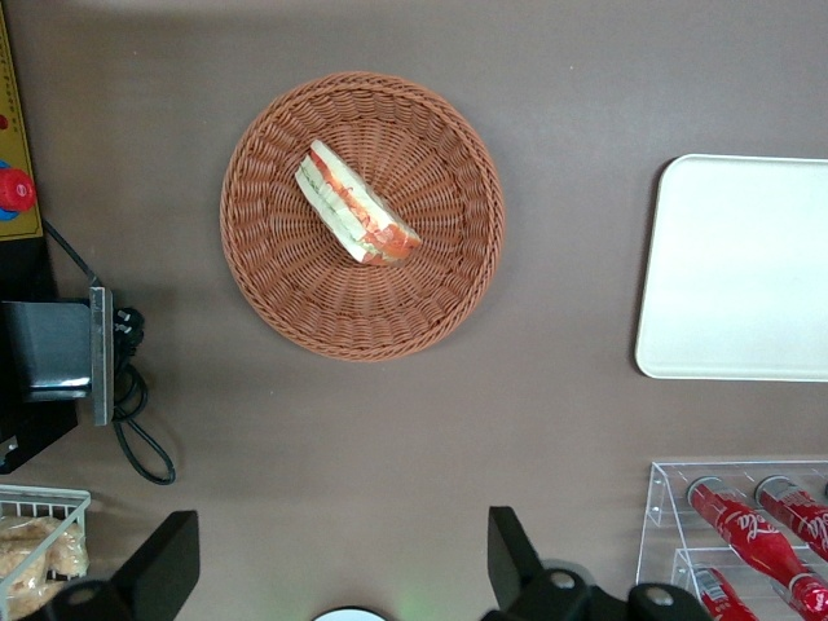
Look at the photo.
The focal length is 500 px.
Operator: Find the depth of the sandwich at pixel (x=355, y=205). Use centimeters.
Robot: 49.2 centimeters.
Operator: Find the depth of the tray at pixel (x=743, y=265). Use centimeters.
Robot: 59.8 centimeters.
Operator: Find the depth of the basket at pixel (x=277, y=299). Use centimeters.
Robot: 55.6 centimeters.
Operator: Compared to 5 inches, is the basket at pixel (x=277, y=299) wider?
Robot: Yes.
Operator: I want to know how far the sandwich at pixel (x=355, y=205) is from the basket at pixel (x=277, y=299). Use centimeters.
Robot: 14.6 centimeters.
